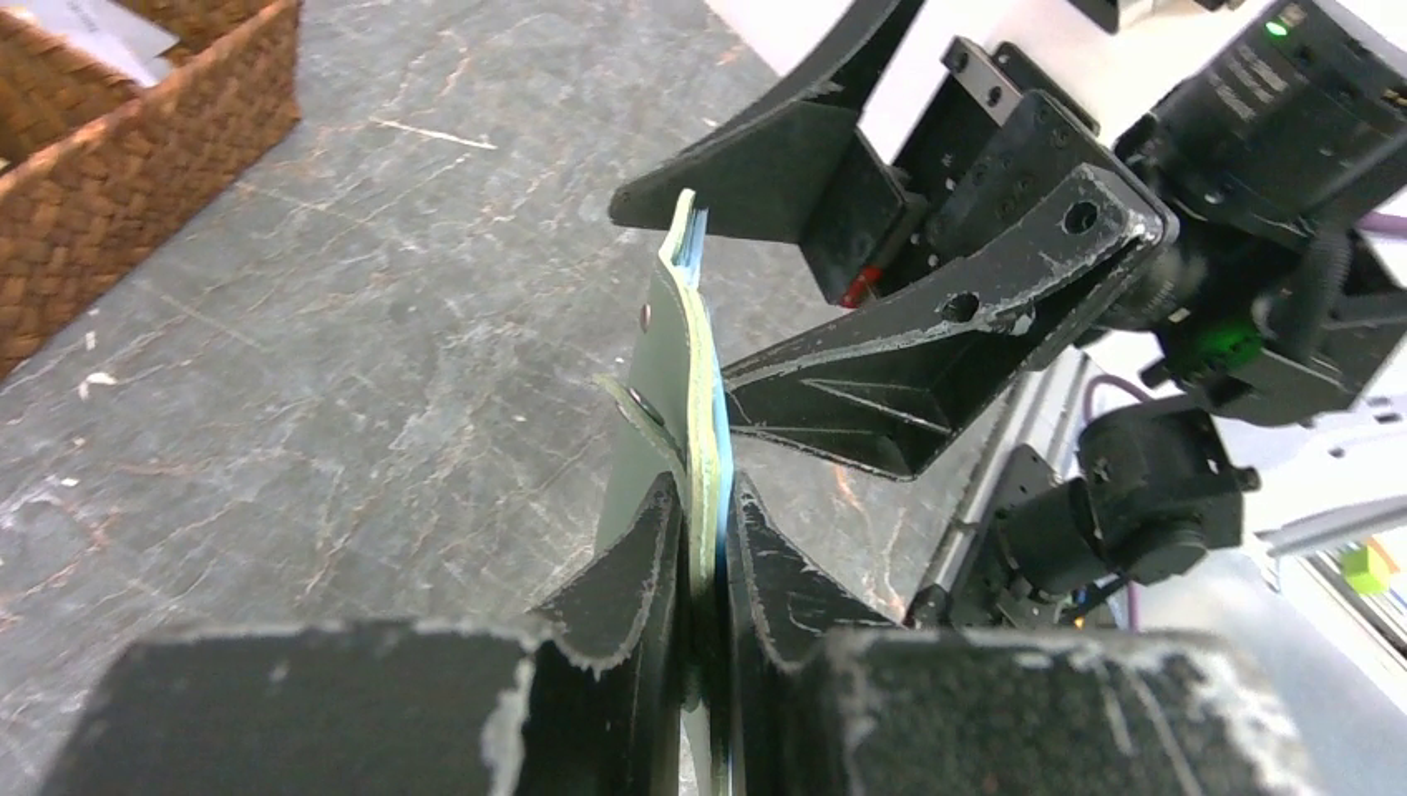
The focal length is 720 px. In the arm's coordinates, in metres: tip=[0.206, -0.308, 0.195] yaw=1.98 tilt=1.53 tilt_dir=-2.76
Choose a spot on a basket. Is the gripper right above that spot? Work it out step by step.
Basket: at (130, 153)
Going straight down, the gripper lands at: (488, 698)
Offset right in the image: about -0.171 m
Offset up in the image: about 0.148 m
Image right, in the arm's axes = (cos(yaw), sin(yaw)) = (cos(1.98), sin(1.98)) = (-0.398, 0.917)
Image up, in the arm's axes = (-sin(yaw), cos(yaw)) = (-0.917, -0.398)
Move = offset right * image right + offset up * image up = -0.171 * (-0.398, 0.917) + 0.148 * (-0.917, -0.398) = (-0.068, -0.216) m
Target = tip + move = (0.206, -0.308) + (-0.068, -0.216) = (0.138, -0.524) m
Length of the move = sqrt((-0.068)^2 + (-0.216)^2) = 0.226 m
Lined up (within 0.02 m)? 0.226 >= 0.02, so no
